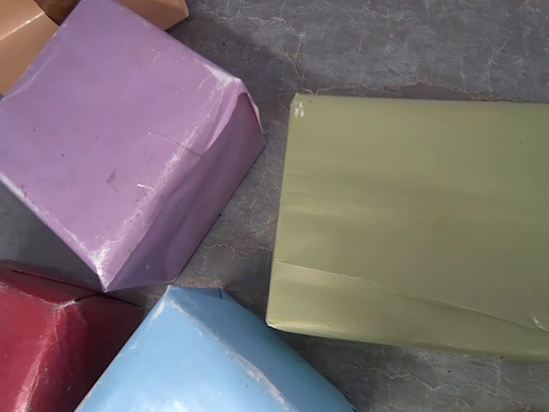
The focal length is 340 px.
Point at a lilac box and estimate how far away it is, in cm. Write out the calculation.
Pixel: (123, 141)
Endpoints: (53, 230), (197, 54)
Apparent span = √((197 - 53)² + (230 - 54)²) = 227 px
Actual span ≈ 12.9 cm
Depth = focal length × actual span / apparent span = 340 × 12.9 / 227 = 19.3 cm
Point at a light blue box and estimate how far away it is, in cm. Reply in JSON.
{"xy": [205, 370], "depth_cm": 17.3}
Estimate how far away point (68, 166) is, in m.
0.205
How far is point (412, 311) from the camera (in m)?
0.177
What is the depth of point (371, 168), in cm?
19.6
